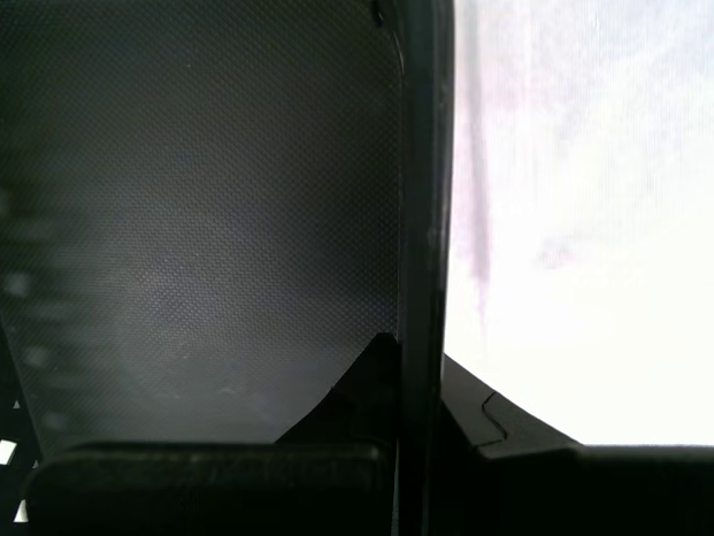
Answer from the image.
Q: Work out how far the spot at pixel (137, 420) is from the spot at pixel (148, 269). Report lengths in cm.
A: 6.4 cm
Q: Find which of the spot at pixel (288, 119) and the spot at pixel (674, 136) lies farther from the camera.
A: the spot at pixel (674, 136)
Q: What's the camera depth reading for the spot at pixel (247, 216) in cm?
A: 14.4 cm
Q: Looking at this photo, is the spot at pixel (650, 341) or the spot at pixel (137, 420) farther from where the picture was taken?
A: the spot at pixel (650, 341)
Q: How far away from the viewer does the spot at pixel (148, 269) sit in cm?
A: 15.6 cm
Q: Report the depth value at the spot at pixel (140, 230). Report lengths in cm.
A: 15.2 cm
